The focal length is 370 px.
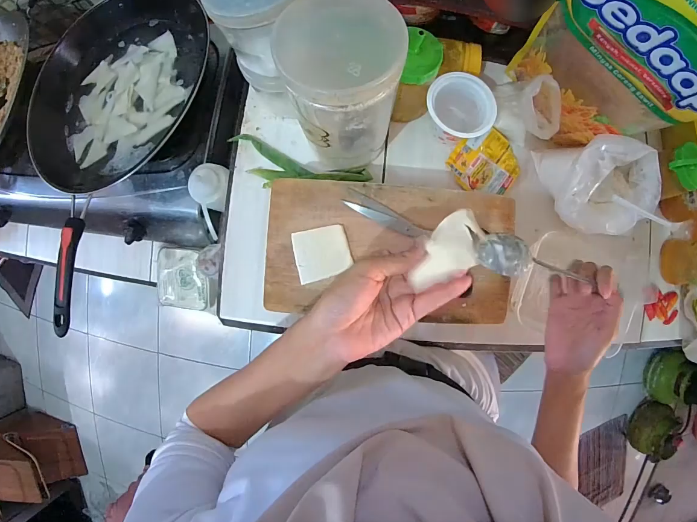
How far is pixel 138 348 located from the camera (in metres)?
1.34

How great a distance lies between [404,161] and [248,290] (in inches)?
9.37

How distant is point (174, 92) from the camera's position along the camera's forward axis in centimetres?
46.2

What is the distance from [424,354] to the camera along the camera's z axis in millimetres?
403

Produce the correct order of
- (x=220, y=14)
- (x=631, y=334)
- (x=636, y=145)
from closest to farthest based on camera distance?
(x=220, y=14) < (x=636, y=145) < (x=631, y=334)

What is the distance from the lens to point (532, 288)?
41.1 centimetres

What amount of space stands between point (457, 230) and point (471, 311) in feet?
0.47

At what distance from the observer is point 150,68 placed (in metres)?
0.46

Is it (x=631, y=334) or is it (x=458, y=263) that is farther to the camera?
(x=631, y=334)

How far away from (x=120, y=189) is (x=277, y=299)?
36.8 centimetres

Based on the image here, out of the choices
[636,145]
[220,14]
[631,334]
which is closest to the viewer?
[220,14]

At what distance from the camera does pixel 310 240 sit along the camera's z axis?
0.36 metres

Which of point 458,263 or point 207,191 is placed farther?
point 207,191

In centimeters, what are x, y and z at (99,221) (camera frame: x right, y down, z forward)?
(-44.8, -6.7, 55.6)

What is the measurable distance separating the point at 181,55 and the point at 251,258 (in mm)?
341

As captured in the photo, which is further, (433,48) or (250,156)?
(250,156)

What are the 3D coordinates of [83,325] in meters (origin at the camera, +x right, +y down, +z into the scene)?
(-1.210, 0.307, 1.360)

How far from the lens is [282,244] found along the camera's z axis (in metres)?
0.36

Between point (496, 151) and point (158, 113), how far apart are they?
0.47 meters

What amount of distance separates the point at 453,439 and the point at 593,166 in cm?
29.8

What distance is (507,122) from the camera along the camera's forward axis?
0.40 metres

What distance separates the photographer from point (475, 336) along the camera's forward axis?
1.395 ft

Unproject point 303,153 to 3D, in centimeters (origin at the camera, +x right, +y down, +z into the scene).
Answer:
(-5.3, -12.7, 42.5)
